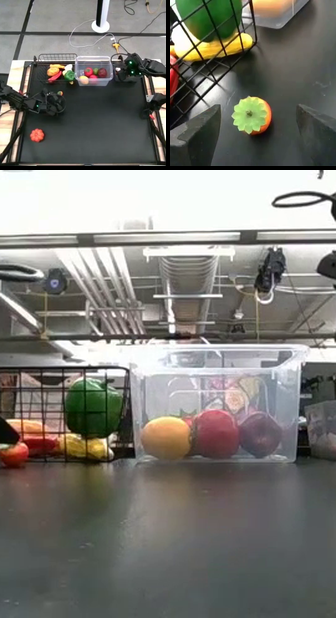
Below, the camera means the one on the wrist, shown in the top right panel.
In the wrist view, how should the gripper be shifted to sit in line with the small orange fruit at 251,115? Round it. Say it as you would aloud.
left: zero centimetres, down: one centimetre
